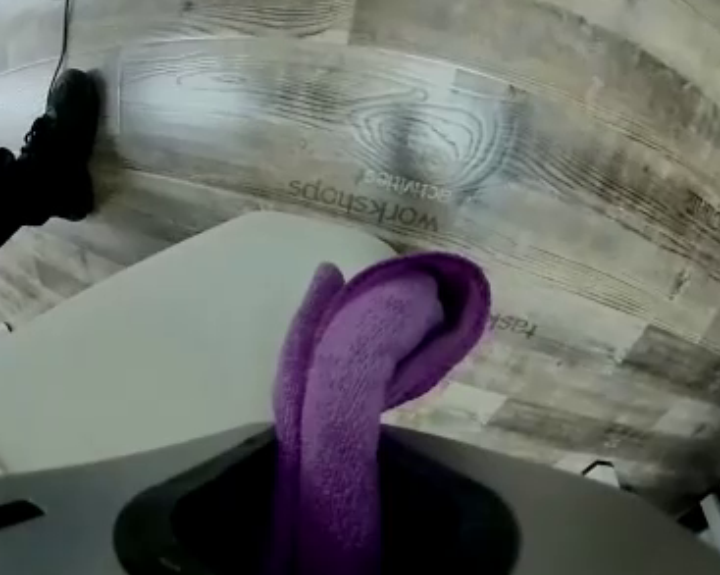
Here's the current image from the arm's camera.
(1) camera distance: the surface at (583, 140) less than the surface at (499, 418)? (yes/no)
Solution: yes
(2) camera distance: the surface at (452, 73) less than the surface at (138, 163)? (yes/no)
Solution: yes
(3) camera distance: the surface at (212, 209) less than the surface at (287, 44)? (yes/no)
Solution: no
